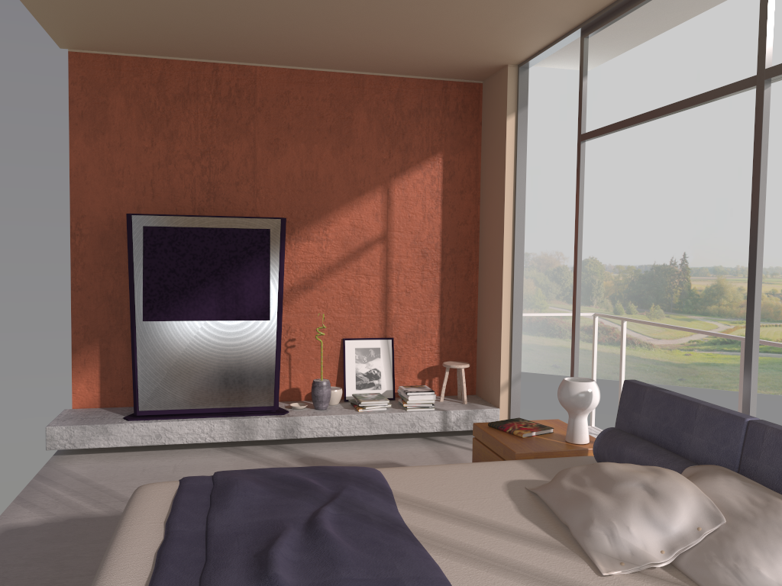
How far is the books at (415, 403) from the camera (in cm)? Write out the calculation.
Edges: (401, 403), (434, 406)
Physical size ≈ 28.7 cm
Size in pixels = sqrt((434 - 401)^2 + (406 - 403)^2) = 33 px
Focal length ≈ 680 px
Depth = focal length * physical size / size in pixels = 680 * 28.7 / 33 = 591.4 cm
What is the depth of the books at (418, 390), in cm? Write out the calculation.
Edges: (397, 390), (433, 390)
Physical size ≈ 30.5 cm
Size in pixels = 433 - 397 = 36 px
Depth = focal length * physical size / size in pixels = 680 * 30.5 / 36 = 576.1 cm
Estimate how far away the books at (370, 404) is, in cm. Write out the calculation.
Edges: (351, 404), (390, 406)
Physical size ≈ 33.5 cm
Size in pixels = sqrt((390 - 351)^2 + (406 - 404)^2) = 39 px
Depth = focal length * physical size / size in pixels = 680 * 33.5 / 39 = 584.1 cm
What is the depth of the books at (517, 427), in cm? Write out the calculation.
Edges: (488, 423), (553, 431)
Physical size ≈ 37.7 cm
Size in pixels = sqrt((553 - 488)^2 + (431 - 423)^2) = 65 px
Depth = focal length * physical size / size in pixels = 680 * 37.7 / 65 = 394.4 cm
